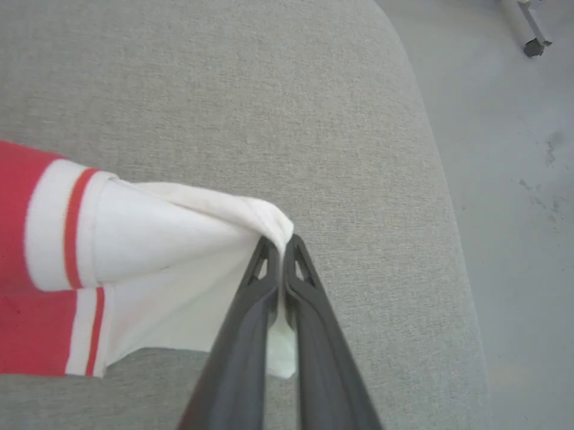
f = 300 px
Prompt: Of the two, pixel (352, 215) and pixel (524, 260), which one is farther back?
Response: pixel (524, 260)

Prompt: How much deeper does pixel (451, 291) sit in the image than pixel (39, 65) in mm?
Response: 58 millimetres

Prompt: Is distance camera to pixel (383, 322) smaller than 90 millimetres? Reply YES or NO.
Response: NO

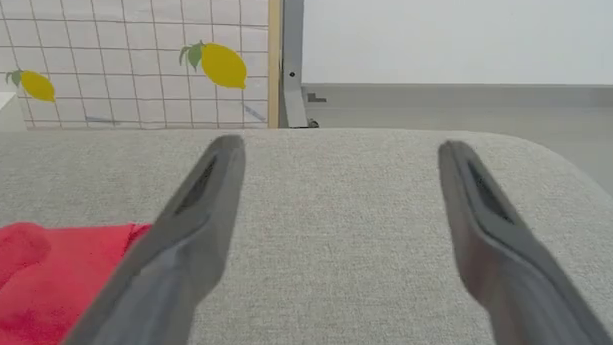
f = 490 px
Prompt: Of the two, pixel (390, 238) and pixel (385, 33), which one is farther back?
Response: pixel (385, 33)

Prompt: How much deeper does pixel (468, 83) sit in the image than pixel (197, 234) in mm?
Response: 1104 millimetres

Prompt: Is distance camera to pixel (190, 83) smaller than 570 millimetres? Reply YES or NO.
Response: NO

